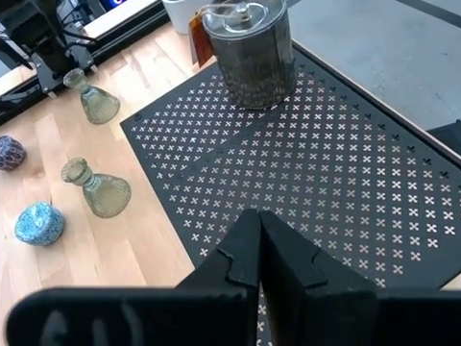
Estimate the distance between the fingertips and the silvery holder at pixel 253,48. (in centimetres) 19.4
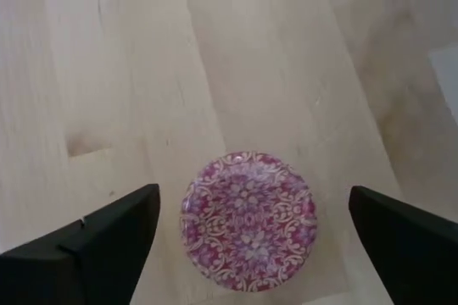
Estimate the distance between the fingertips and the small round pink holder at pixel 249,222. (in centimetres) 1.9
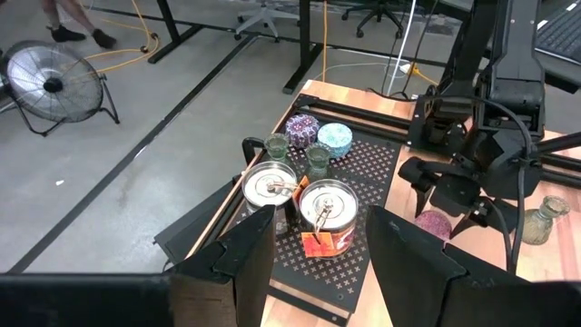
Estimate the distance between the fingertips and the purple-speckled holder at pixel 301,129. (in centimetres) 44.0
